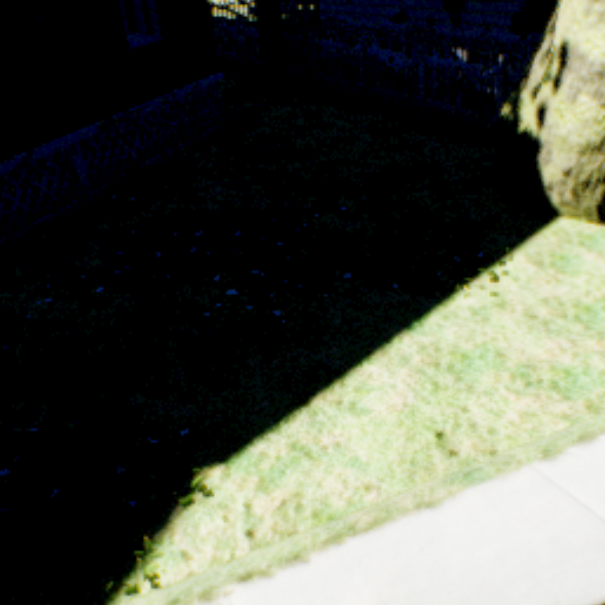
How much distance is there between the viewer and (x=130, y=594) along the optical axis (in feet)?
14.5

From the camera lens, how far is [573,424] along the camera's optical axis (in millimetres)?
5486

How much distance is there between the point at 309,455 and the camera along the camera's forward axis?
5519 mm

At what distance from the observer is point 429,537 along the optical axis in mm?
4455

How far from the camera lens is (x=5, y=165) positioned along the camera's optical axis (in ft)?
34.3

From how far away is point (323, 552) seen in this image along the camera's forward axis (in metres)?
4.44

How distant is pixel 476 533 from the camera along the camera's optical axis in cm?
444

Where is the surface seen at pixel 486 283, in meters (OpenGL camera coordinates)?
(1.95, 0.16, -7.96)

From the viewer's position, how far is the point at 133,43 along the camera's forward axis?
13.3 meters

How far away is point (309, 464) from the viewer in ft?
17.8
